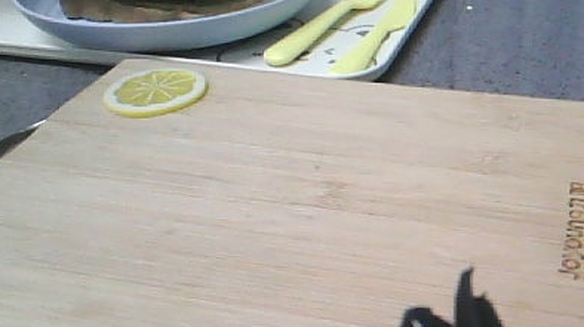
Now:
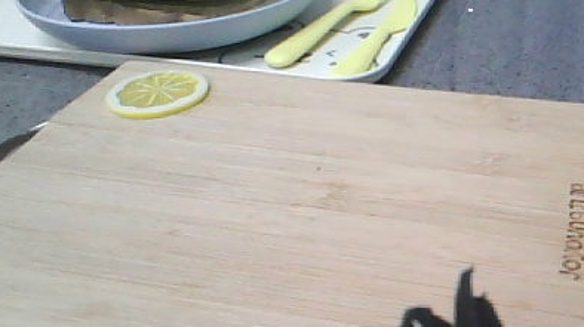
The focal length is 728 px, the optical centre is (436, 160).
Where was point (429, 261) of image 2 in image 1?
[428, 260]
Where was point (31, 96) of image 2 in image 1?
[29, 95]
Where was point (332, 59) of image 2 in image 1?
[331, 58]
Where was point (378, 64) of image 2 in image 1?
[377, 62]
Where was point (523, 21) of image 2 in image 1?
[523, 19]
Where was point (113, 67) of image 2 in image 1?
[111, 65]
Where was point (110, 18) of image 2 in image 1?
[108, 16]
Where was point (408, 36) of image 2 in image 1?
[407, 34]
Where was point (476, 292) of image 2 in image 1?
[476, 292]
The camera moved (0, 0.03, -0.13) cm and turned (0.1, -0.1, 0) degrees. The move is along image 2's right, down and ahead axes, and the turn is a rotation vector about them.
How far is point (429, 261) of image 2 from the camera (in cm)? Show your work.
Match in image 1: (428, 260)
Lens distortion: small
Corrected for the turn = (428, 260) rotated by (-0.1, 0.1, 0) degrees = (429, 261)
Parallax in x = 429 - 429 = 0 px, too small to triangulate
Depth by eye ≈ 31.9 cm
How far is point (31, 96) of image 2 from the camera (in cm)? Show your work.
Match in image 1: (29, 95)
Lens distortion: small
Corrected for the turn = (29, 95) rotated by (-0.1, 0.1, 0) degrees = (31, 96)
Parallax in x = 31 - 31 = 0 px, too small to triangulate
Depth by eye ≈ 48.1 cm
